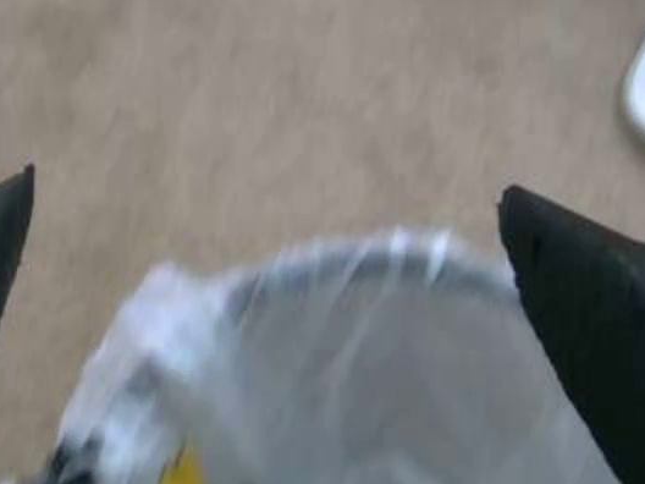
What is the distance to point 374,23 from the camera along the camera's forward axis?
2.427ft

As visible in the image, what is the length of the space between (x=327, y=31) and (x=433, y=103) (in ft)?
0.449

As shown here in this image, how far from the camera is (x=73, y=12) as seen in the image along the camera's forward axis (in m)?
0.622

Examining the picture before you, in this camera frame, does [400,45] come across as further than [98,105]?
Yes

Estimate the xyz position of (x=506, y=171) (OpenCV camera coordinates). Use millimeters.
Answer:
(188, -56, 664)

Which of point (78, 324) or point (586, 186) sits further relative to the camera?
point (586, 186)

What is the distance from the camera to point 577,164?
2.282 feet

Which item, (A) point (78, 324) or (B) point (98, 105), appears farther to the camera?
(B) point (98, 105)

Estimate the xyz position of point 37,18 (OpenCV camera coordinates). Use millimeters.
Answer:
(-311, -183, 604)

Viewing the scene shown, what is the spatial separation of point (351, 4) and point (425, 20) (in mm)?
95

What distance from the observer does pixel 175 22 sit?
0.654 m

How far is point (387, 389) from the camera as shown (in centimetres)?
24.0

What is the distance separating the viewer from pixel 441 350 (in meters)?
0.231

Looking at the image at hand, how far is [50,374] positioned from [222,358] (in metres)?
0.298

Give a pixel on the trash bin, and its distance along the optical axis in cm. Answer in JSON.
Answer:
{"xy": [369, 373], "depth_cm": 23.4}

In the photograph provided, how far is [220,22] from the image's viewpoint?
673mm

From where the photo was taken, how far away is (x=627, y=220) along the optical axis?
67.3cm

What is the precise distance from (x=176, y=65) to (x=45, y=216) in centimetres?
20.1
